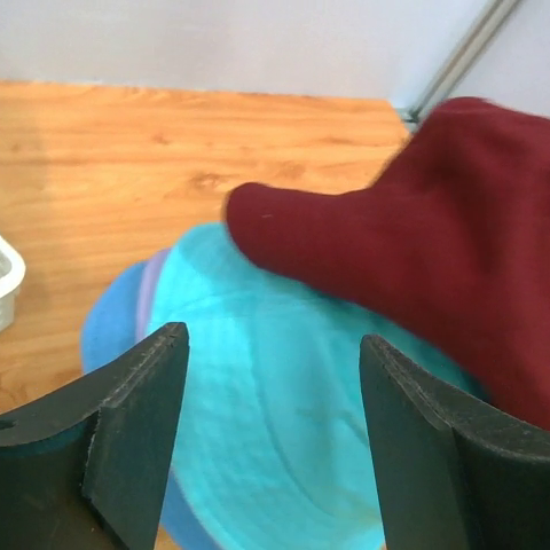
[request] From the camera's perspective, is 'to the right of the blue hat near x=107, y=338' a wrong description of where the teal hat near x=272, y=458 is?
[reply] no
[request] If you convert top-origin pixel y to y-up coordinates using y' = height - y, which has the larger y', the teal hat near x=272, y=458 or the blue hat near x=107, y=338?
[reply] the blue hat
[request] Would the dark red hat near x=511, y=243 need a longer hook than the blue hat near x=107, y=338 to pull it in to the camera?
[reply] no
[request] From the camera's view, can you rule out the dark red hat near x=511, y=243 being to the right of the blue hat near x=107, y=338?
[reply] no
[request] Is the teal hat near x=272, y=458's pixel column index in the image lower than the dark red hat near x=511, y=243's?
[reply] yes
